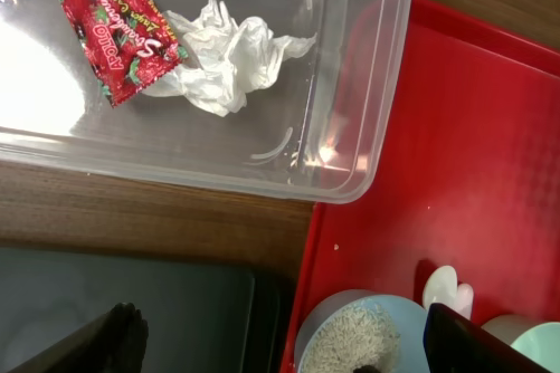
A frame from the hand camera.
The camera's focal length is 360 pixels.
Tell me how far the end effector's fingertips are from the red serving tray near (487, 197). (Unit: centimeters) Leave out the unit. 30.1
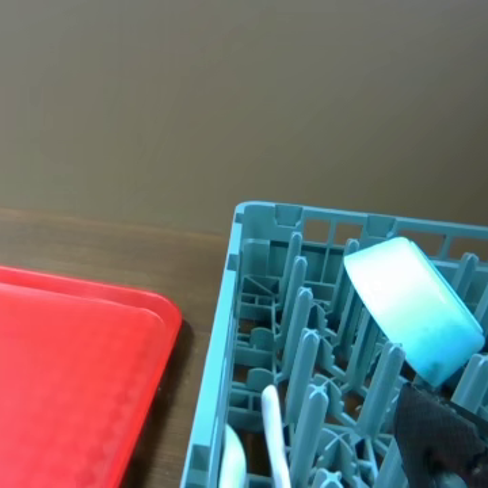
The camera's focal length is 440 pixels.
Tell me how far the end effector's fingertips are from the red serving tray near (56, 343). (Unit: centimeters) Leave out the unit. 33.2
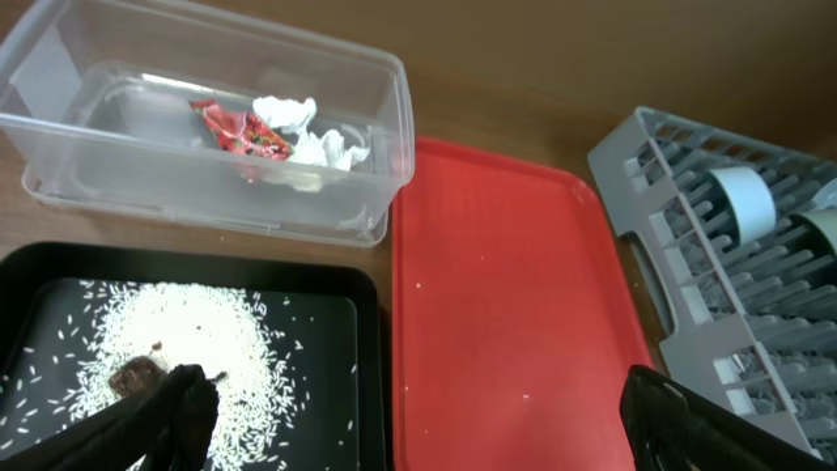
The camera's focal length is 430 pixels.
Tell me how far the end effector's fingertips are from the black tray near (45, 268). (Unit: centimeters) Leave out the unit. 35.4
